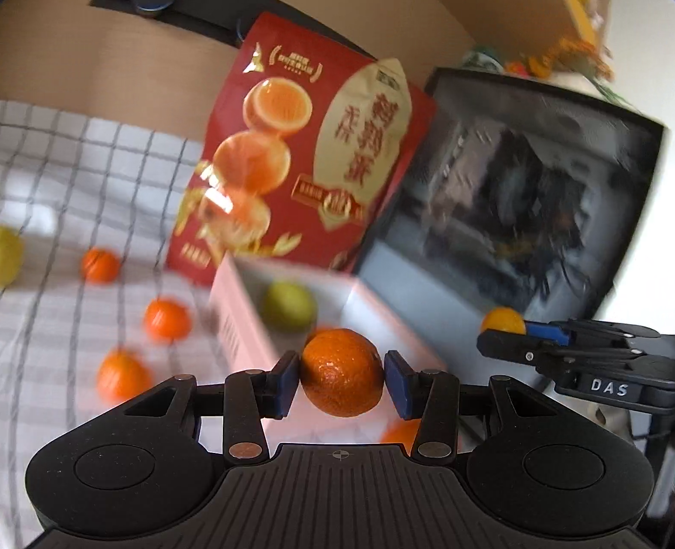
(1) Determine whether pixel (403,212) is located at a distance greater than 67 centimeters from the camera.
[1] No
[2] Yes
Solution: [1] No
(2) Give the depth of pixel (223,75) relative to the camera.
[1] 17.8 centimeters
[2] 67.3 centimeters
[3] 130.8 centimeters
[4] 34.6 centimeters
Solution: [4] 34.6 centimeters
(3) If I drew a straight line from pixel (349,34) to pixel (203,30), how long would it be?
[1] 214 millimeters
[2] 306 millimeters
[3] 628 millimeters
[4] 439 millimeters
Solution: [1] 214 millimeters
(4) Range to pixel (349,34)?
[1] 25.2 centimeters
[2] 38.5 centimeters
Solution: [2] 38.5 centimeters
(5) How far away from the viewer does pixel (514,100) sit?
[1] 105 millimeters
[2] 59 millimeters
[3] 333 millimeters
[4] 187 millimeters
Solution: [3] 333 millimeters
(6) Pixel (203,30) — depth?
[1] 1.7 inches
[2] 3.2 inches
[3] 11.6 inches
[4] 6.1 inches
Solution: [3] 11.6 inches
